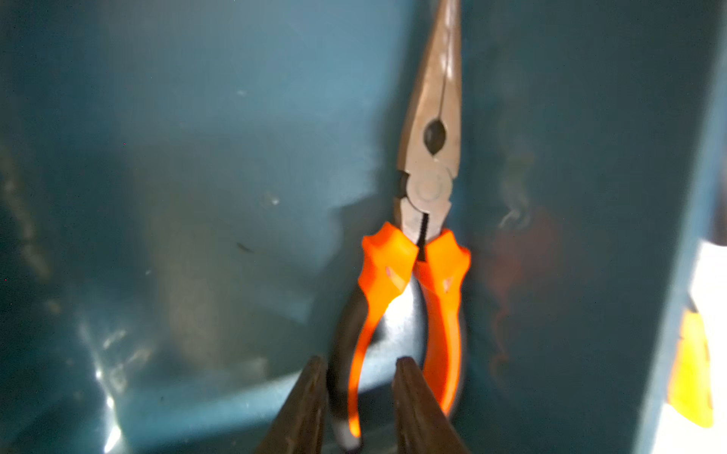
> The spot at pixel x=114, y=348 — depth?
89 millimeters
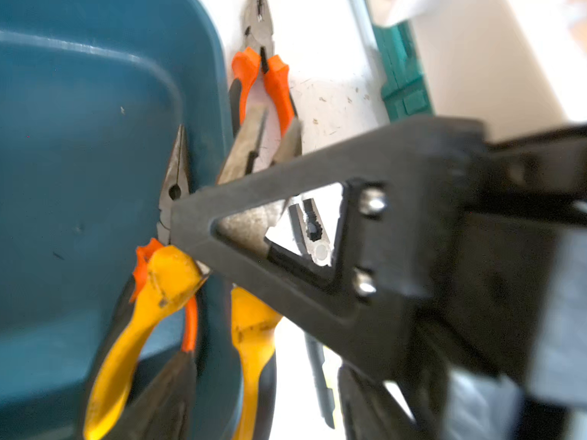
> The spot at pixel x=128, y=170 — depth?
159 millimeters
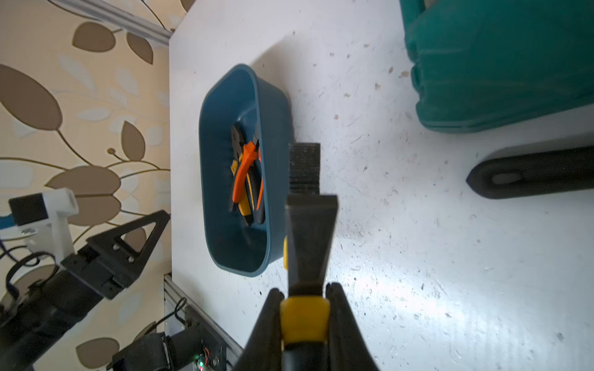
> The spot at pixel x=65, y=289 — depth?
232 millimeters
